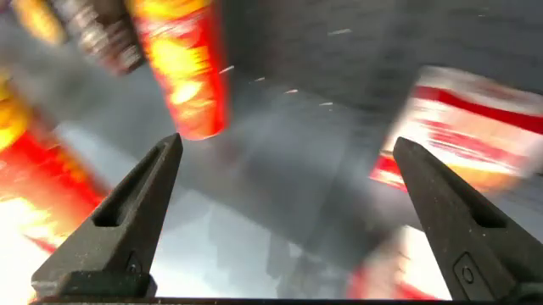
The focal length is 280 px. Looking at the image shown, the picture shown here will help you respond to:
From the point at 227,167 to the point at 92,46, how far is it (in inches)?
11.52

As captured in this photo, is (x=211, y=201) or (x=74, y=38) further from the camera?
(x=74, y=38)

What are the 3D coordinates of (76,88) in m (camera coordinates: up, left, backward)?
(0.110, 0.335, -0.473)

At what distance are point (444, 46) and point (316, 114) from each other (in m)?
0.171

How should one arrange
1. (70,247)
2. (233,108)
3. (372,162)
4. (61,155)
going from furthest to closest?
(233,108) → (372,162) → (61,155) → (70,247)

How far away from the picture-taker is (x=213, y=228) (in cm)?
31.5

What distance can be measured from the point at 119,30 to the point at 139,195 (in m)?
0.413

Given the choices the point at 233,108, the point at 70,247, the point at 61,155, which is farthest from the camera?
the point at 233,108

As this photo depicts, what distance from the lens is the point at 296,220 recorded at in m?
0.320

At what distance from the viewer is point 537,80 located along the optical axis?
25.9 cm

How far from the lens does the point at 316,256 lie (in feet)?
0.970

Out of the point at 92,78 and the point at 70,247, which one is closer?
the point at 70,247

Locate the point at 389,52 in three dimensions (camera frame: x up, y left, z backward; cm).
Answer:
(10.9, -13.0, -29.9)

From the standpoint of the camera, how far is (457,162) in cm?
30.1

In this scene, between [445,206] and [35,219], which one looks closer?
[445,206]

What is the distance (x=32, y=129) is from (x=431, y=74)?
345 millimetres

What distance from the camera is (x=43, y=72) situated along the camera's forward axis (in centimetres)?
49.7

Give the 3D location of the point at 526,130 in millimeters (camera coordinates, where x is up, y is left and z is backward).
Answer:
(20, -241, -257)

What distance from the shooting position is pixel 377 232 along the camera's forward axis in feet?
1.014

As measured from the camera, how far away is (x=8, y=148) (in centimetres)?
16.1

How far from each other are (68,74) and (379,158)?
54.9cm

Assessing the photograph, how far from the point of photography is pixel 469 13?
246 mm

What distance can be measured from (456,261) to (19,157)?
228 mm
